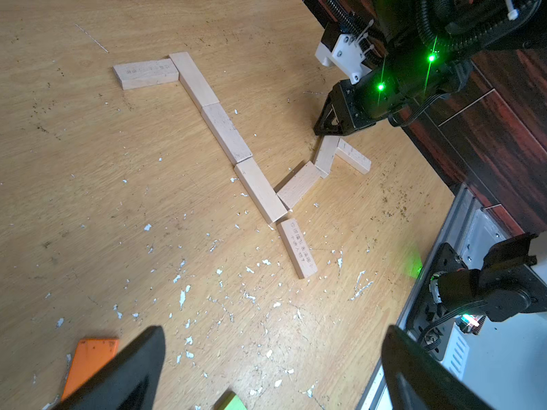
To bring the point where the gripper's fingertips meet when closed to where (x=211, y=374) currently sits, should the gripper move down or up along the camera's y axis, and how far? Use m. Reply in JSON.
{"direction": "down", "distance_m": 0.110}

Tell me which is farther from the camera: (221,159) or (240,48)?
(240,48)

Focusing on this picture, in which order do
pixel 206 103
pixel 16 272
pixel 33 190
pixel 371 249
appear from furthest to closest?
pixel 371 249 → pixel 206 103 → pixel 33 190 → pixel 16 272

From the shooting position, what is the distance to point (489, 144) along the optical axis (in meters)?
0.505

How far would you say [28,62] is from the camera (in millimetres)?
258

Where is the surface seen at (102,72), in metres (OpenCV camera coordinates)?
(-0.219, -0.158, 0.291)

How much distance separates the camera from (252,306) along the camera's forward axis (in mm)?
270

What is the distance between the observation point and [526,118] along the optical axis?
0.451m

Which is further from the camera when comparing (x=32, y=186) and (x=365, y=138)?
(x=365, y=138)

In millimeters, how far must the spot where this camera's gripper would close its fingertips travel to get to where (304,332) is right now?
219

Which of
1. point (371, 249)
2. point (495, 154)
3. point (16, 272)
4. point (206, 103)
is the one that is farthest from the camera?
point (495, 154)

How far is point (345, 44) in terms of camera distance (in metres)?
0.321

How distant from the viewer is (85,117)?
0.263 metres

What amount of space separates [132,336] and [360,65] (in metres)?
0.409

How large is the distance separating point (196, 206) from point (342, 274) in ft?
0.740

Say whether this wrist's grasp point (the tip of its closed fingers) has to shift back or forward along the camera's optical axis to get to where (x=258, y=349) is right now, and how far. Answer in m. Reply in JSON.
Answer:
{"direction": "forward", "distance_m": 0.162}

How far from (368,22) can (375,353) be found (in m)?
0.420

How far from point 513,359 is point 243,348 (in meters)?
0.523

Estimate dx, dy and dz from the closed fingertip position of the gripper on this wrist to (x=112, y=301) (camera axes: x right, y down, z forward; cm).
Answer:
(-15.2, 3.5, 12.1)

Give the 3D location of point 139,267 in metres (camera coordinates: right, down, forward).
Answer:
(-0.139, 0.061, 0.235)

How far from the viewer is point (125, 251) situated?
0.768 ft

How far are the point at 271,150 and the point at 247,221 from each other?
0.121 meters

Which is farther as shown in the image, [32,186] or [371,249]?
[371,249]

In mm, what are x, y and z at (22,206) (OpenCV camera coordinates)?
(-237, 1, 211)

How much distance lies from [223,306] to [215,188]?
0.448ft

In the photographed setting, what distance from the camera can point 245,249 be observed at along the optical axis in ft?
0.955

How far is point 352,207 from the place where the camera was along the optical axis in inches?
15.63
